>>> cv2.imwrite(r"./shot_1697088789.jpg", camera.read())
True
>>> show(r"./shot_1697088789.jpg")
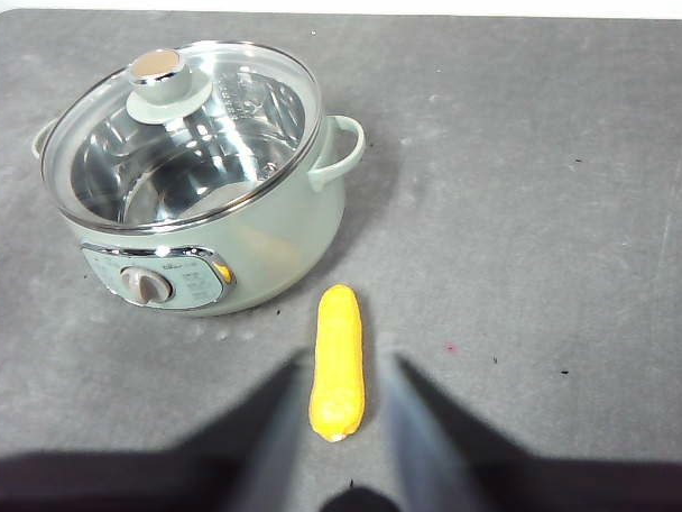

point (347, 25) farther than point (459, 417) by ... 26.0 inches
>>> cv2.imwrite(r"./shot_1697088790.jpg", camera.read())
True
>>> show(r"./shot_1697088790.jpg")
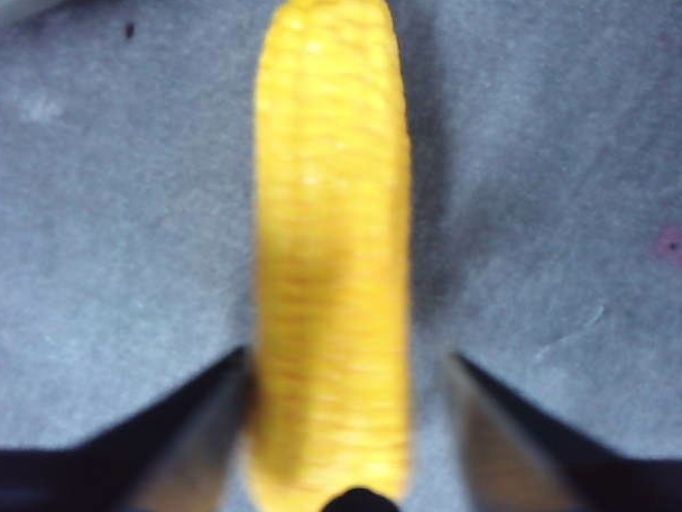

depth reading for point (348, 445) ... 4.3 inches
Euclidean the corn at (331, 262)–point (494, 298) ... 2.3 inches
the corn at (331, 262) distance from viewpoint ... 4.2 inches
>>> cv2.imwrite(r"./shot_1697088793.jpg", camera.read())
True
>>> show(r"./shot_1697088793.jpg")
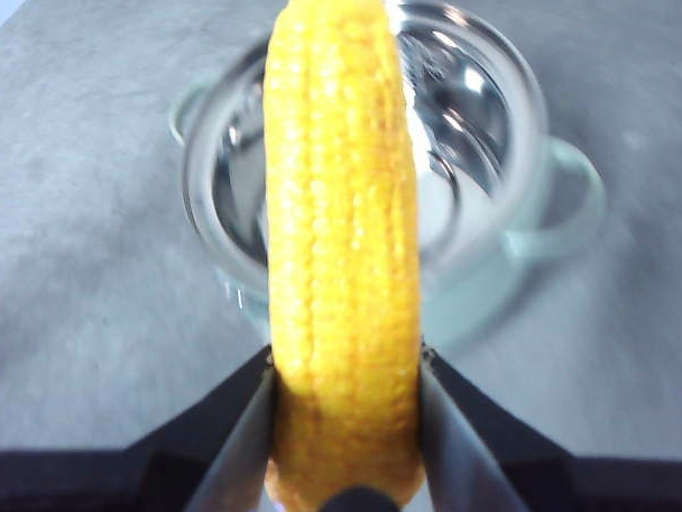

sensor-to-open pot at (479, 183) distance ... 16.0 inches
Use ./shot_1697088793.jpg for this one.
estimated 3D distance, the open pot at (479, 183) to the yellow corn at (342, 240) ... 12.8 inches
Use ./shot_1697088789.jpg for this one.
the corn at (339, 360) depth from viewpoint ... 15.3 inches
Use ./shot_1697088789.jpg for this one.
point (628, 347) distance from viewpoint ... 15.7 inches
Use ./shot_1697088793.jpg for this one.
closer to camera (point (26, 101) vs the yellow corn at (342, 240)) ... the yellow corn at (342, 240)
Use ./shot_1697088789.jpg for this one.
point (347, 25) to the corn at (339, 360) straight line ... 22.0 inches
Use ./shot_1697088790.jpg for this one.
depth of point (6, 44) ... 5.9 inches
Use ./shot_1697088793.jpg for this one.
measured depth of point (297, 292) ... 4.2 inches
